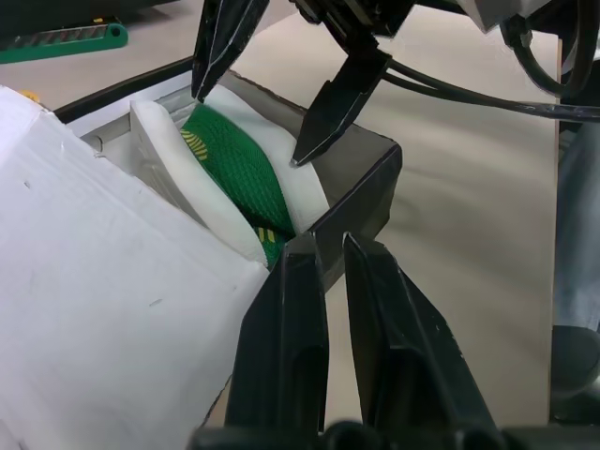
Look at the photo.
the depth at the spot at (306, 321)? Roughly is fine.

~64 mm.

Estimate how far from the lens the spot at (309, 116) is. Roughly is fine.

~192 mm.

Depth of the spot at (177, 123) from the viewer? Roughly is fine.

~253 mm.

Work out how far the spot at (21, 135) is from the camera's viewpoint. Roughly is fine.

~175 mm.

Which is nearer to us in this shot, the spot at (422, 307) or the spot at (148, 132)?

The spot at (422, 307).

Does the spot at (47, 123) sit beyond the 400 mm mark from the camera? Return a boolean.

False

